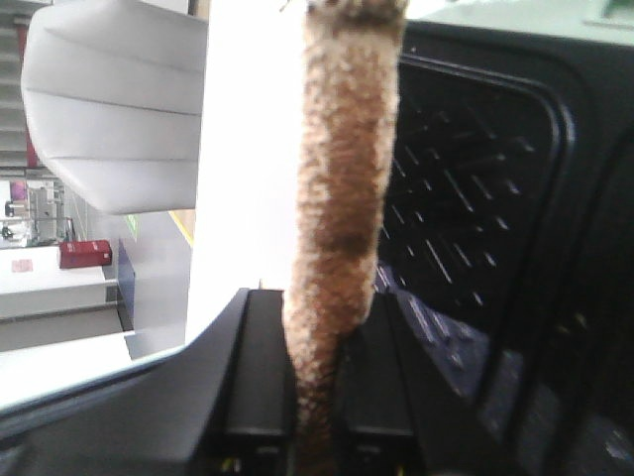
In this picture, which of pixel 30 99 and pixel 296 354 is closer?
pixel 296 354

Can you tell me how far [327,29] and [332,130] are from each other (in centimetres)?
1.4

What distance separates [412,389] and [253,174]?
1.258 feet

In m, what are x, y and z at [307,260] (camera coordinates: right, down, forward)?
(-0.002, 0.008, 0.083)

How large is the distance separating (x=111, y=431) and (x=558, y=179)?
12.0cm

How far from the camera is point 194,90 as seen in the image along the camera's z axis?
122.9 cm

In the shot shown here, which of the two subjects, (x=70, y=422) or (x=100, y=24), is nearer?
(x=70, y=422)

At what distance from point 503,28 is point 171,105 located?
120.2 centimetres

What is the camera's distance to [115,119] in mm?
1208

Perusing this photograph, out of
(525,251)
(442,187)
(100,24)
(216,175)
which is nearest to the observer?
(525,251)

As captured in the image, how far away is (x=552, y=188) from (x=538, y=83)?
0.029 metres

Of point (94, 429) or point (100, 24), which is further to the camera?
point (100, 24)

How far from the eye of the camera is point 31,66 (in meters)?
1.131

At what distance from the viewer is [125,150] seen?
4.018 feet

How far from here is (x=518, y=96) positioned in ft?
0.464

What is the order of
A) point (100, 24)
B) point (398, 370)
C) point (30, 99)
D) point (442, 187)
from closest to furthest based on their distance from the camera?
point (398, 370) < point (442, 187) < point (100, 24) < point (30, 99)

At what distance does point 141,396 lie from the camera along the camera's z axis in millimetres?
73

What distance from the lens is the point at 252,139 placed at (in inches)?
17.69

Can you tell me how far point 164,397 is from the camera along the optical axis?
73 millimetres

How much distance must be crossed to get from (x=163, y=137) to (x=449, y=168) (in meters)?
1.194

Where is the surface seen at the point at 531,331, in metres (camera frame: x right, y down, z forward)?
(0.062, 0.033, 0.141)

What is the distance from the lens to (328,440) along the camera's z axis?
3.78 inches

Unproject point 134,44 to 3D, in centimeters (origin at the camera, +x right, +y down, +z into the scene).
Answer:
(-40.8, -38.1, 108.8)
